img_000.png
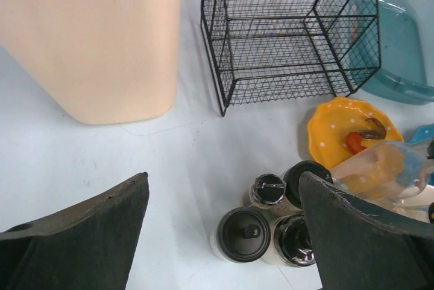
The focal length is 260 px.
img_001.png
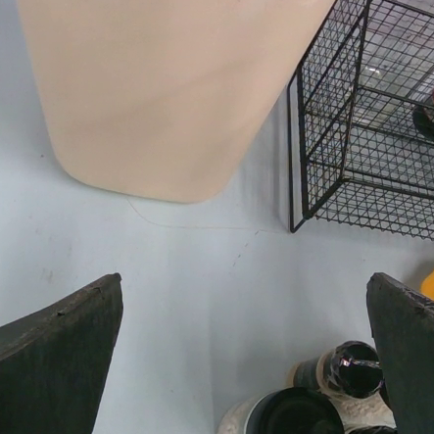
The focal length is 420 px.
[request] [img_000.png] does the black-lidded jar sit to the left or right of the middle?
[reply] Right
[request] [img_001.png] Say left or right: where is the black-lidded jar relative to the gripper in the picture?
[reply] Right
